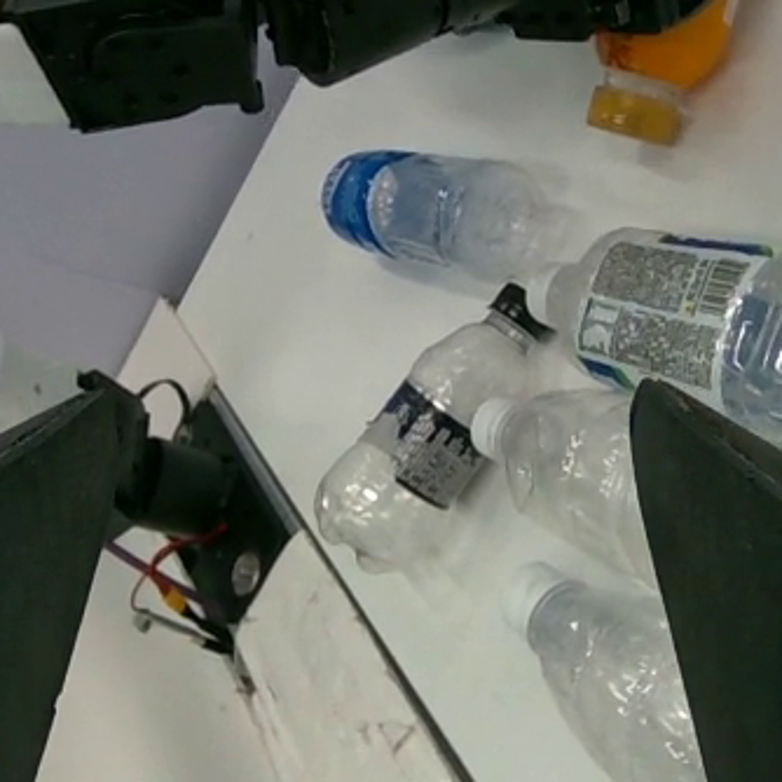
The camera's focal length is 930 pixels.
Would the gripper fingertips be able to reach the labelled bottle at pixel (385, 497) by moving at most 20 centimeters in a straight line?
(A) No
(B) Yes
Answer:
A
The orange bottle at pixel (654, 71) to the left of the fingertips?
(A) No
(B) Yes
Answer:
A
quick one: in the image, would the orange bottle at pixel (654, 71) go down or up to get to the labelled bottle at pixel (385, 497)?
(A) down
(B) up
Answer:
A
